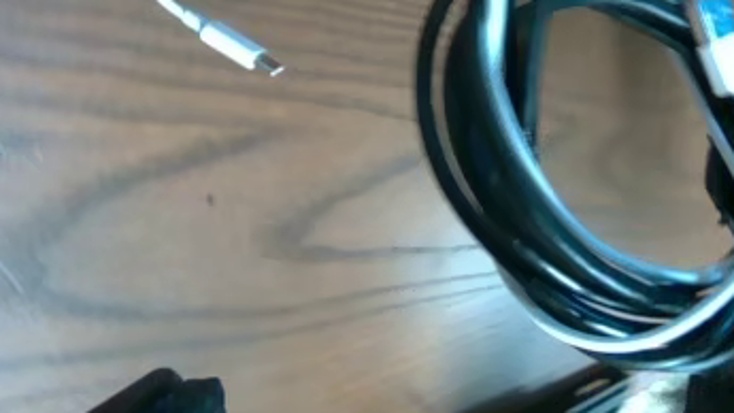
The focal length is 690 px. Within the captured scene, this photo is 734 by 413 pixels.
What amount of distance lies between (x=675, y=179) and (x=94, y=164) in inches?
17.28

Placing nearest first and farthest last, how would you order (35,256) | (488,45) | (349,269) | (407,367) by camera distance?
(488,45), (35,256), (349,269), (407,367)

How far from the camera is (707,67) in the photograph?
6.40 inches

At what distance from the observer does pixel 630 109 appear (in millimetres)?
429

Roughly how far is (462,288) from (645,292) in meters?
0.226

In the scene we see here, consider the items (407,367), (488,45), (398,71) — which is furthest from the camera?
(407,367)

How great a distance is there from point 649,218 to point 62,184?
42.7 cm

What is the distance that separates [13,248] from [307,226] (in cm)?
10.7

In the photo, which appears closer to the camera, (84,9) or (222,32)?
(84,9)

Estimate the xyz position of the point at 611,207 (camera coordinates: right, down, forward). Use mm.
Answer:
(170, 1, 464)

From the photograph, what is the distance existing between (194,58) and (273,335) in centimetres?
12.7

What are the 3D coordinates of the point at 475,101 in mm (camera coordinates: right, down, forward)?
(24, -23, 149)

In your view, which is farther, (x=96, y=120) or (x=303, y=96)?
(x=303, y=96)

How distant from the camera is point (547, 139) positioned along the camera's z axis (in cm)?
38.0

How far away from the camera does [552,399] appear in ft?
1.649

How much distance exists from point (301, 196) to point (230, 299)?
0.048 m

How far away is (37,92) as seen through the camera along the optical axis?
0.205 meters

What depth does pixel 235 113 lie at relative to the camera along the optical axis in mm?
247

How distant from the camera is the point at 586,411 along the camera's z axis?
1.622ft

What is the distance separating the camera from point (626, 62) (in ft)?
1.323

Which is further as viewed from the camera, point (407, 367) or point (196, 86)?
point (407, 367)

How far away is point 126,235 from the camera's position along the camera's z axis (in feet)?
0.791

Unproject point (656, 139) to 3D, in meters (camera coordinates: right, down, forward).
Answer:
(0.206, -0.047, 0.469)
